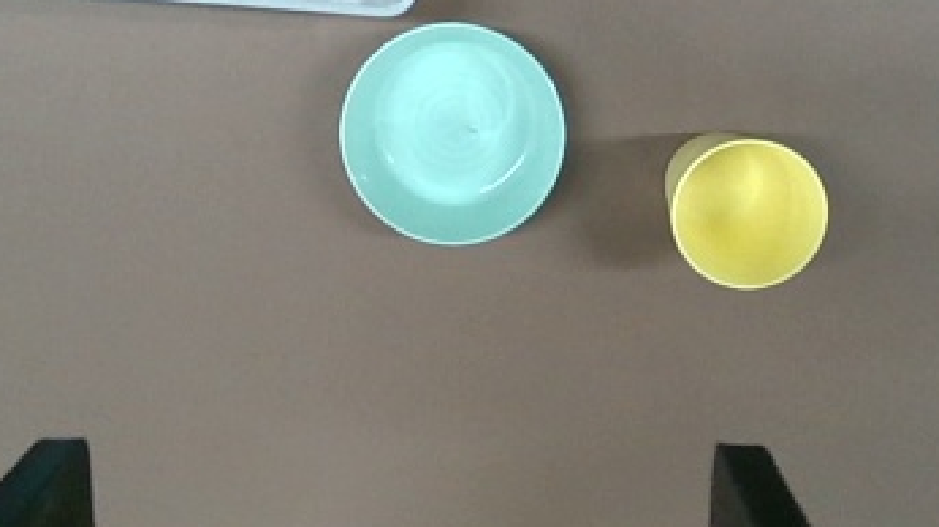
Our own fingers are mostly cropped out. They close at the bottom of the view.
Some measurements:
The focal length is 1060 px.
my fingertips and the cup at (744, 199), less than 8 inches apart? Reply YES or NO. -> NO
